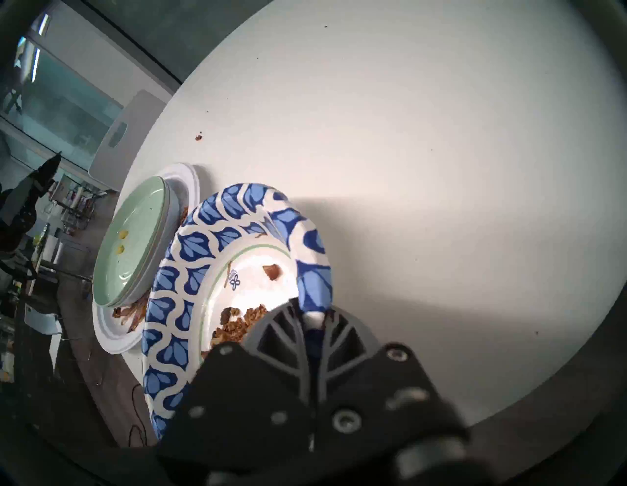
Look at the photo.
The camera is separated from the surface at (198,141) by 14.1 in.
The surface at (264,125) and the surface at (183,254) are 6.8 in apart.
The picture puts the surface at (336,296) at a depth of 5.8 in.
